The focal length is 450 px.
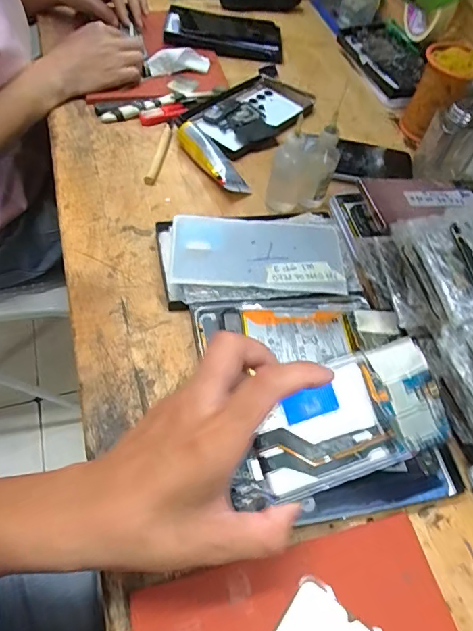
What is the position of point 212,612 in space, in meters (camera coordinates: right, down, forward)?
(-0.015, 0.188, 0.284)

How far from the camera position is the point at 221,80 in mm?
624

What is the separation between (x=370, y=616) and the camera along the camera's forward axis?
0.292m

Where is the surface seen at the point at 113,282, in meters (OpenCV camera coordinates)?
(-0.116, -0.032, 0.426)

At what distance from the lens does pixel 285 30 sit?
697 millimetres

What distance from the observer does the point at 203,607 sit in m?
0.285

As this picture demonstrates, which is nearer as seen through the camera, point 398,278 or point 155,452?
point 155,452

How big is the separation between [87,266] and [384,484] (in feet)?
1.057

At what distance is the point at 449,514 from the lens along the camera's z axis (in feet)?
1.114

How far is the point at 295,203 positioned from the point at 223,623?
1.281ft

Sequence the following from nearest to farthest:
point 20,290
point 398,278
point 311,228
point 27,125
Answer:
point 398,278 < point 311,228 < point 27,125 < point 20,290

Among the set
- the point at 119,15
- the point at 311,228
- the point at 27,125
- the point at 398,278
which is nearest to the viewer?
the point at 398,278

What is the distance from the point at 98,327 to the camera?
394 mm

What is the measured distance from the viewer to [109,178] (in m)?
0.505

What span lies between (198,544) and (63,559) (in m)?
0.070

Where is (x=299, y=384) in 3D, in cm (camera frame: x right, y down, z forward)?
(3.4, 3.7, 24.2)

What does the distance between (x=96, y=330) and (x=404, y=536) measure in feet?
0.961

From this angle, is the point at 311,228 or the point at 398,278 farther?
the point at 311,228

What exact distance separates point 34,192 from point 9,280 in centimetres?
15.2

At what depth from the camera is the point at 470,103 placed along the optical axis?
1.562 feet

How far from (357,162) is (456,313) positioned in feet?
0.967

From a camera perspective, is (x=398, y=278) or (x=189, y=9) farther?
(x=189, y=9)

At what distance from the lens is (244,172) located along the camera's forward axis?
53.7 centimetres
